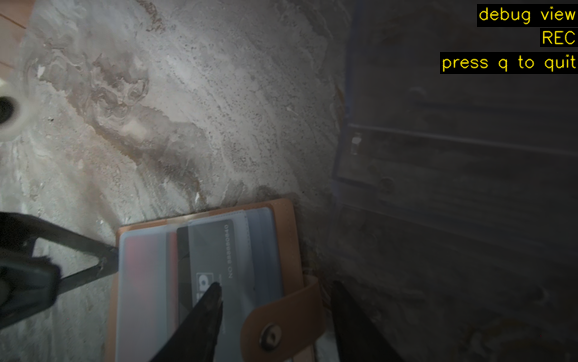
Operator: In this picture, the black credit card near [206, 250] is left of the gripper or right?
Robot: Left
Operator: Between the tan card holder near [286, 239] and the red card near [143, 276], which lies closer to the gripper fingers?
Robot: The tan card holder
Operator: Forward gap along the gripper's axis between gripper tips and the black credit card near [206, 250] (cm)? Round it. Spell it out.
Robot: Three centimetres
